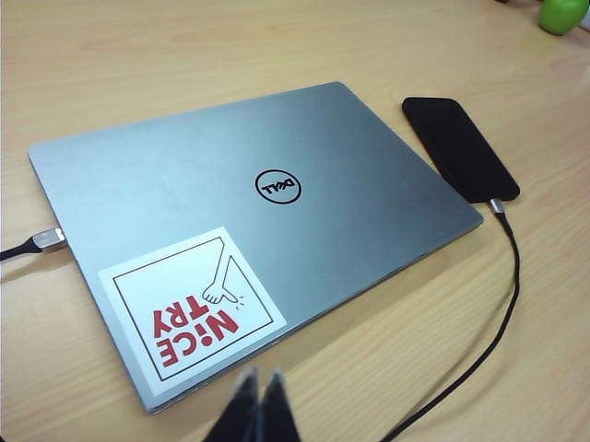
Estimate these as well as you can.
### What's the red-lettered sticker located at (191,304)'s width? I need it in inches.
3.5

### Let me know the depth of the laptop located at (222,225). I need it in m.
0.318

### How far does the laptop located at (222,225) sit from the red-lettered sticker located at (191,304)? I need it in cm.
7.0

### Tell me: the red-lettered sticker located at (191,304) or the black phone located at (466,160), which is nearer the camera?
red-lettered sticker

